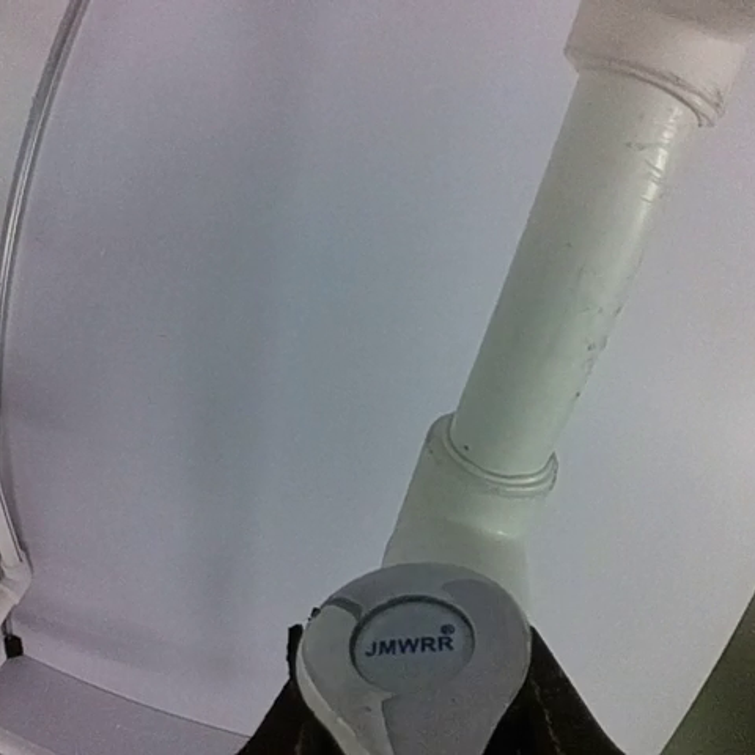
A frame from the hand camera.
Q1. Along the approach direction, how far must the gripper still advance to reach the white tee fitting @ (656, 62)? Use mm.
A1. 36 mm

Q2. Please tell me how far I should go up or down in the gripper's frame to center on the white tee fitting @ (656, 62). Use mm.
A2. 103 mm up

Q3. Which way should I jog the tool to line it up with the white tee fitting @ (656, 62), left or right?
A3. Right

